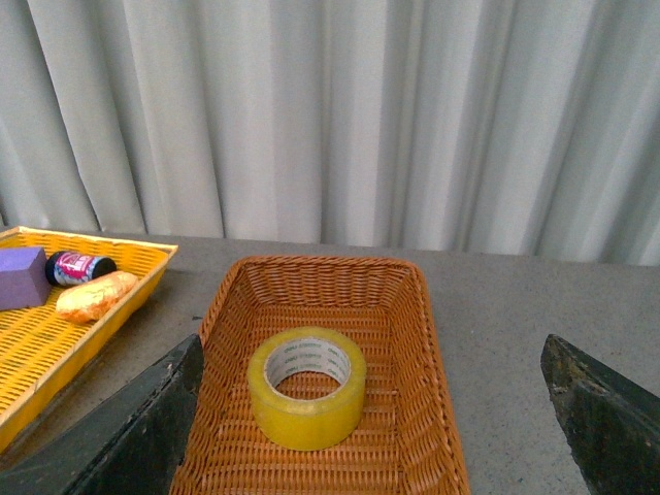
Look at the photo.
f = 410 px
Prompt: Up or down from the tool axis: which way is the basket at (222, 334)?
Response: down

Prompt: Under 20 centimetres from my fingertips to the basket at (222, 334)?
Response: no

